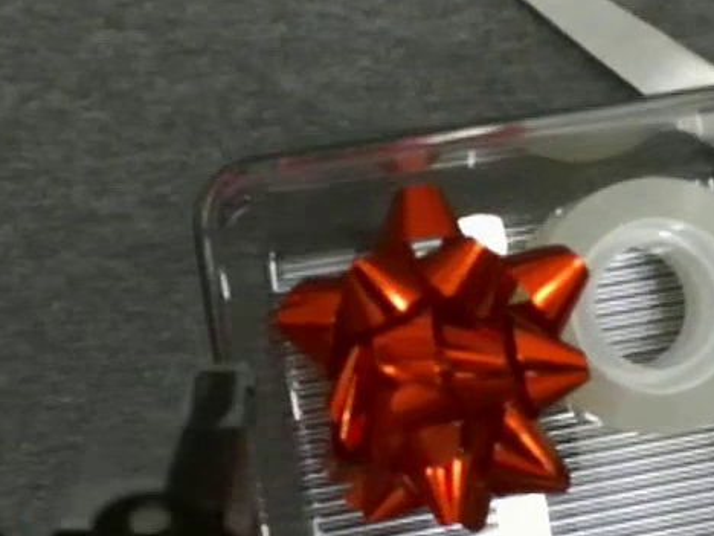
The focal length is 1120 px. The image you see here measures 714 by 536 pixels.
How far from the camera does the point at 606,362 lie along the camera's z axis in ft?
0.770

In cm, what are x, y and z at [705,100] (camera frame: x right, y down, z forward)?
(7.7, -3.7, 24.8)

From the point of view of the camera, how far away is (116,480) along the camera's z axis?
23.7 cm

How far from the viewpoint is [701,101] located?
9.74 inches

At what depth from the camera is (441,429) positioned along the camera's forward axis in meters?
0.212

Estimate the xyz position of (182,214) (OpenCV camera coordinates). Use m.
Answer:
(-0.038, -0.011, 0.242)

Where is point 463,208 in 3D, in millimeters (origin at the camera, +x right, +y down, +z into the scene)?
(23, -13, 242)

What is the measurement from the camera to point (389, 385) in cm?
20.9

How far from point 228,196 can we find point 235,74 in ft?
0.089

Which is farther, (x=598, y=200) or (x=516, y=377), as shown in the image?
(x=598, y=200)

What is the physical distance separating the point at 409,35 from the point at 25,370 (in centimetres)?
11.0

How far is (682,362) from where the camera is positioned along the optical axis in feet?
0.768

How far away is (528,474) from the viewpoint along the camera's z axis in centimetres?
21.7

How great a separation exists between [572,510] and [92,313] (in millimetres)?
112

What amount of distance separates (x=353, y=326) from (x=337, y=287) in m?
0.012

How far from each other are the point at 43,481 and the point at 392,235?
9.1 cm

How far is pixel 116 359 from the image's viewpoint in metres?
0.238

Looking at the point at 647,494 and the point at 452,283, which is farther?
the point at 647,494

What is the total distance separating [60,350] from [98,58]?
0.063 metres

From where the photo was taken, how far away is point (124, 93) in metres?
0.242

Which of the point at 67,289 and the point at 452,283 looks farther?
the point at 67,289
